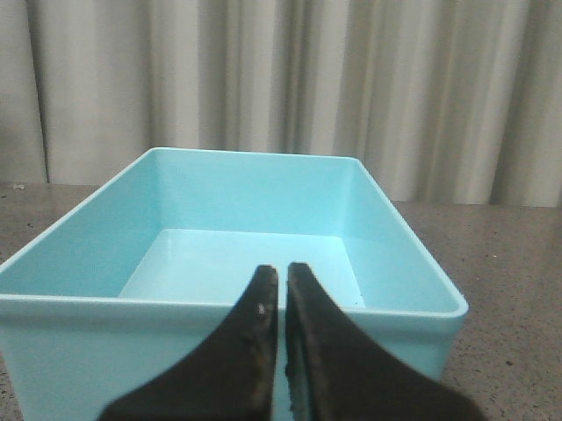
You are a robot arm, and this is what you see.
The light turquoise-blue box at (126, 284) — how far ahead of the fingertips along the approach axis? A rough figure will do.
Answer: about 0.25 meters
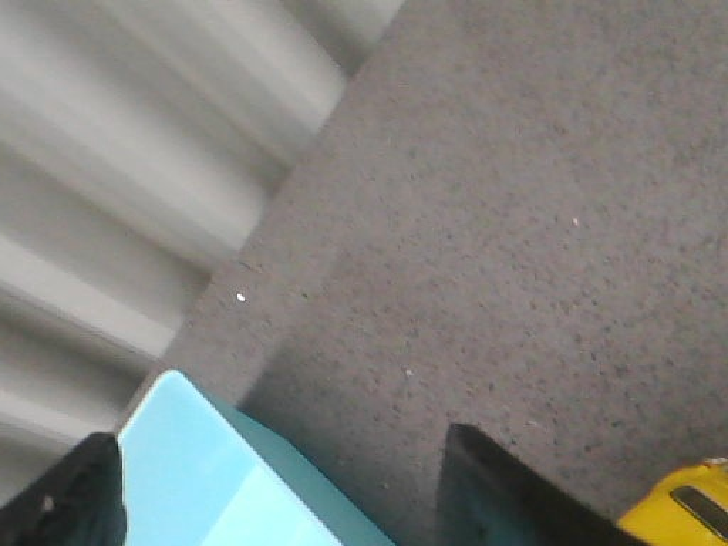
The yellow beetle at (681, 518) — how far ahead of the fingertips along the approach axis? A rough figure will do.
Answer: about 0.12 meters
